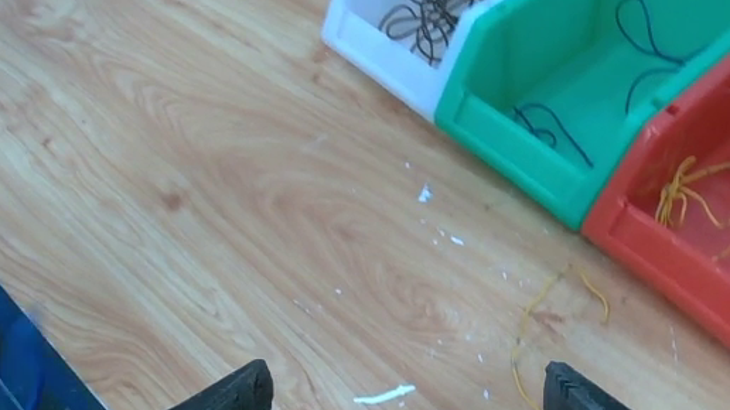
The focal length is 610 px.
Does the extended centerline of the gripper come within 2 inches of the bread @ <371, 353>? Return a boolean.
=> Not in this picture
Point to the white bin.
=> <382, 61>
